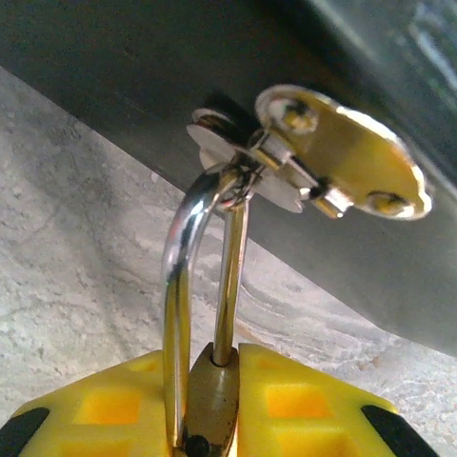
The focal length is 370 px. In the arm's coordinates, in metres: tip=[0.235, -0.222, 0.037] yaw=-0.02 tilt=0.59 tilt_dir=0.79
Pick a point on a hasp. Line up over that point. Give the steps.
Hasp: at (334, 162)
Going straight down, the gripper lands at: (196, 367)
Error right in the image ~ 0.000 m
Error up in the image ~ 0.045 m
Image right, in the arm's axes = (cos(yaw), sin(yaw)) = (cos(-0.02), sin(-0.02)) = (1.000, -0.020)
Image up, in the arm's axes = (-sin(yaw), cos(yaw)) = (0.020, 1.000)
Move = error right * image right + error up * image up = 0.000 * (1.000, -0.020) + 0.045 * (0.020, 1.000) = (0.001, 0.045) m
New position = tip + move = (0.235, -0.222) + (0.001, 0.045) = (0.236, -0.177) m
Distance to move = sqrt(0.001**2 + 0.045**2) = 0.045 m
Already lined up (within 0.02 m)? 0.045 >= 0.02, so no
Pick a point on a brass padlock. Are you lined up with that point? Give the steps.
Brass padlock: at (212, 394)
Going straight down, the gripper lands at: (196, 367)
Error right in the image ~ -0.004 m
Error up in the image ~ 0.001 m
Image right, in the arm's axes = (cos(yaw), sin(yaw)) = (cos(-0.02), sin(-0.02)) = (1.000, -0.020)
Image up, in the arm's axes = (-sin(yaw), cos(yaw)) = (0.020, 1.000)
Move = error right * image right + error up * image up = -0.004 * (1.000, -0.020) + 0.001 * (0.020, 1.000) = (-0.004, 0.001) m
New position = tip + move = (0.235, -0.222) + (-0.004, 0.001) = (0.231, -0.221) m
Distance to move = sqrt((-0.004)**2 + 0.001**2) = 0.004 m
Lined up (within 0.02 m)? 0.004 < 0.02, so yes
